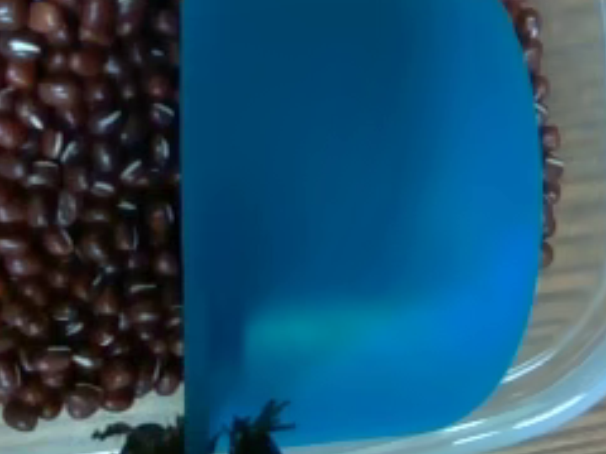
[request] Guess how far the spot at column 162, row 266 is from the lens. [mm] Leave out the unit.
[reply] 159
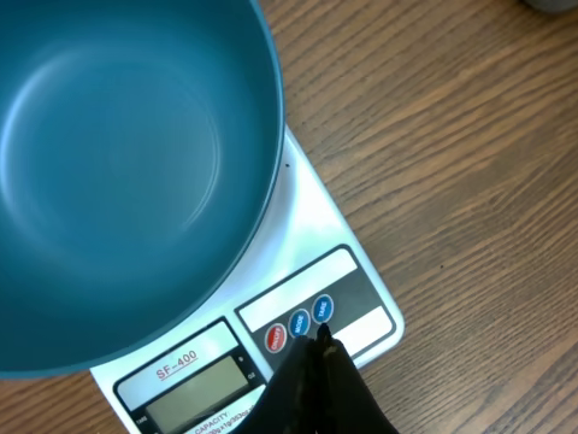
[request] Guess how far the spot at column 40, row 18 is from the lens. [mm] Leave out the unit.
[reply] 182
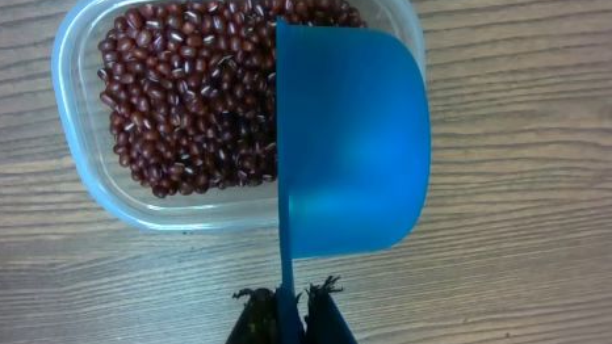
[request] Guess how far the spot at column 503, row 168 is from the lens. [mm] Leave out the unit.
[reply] 296
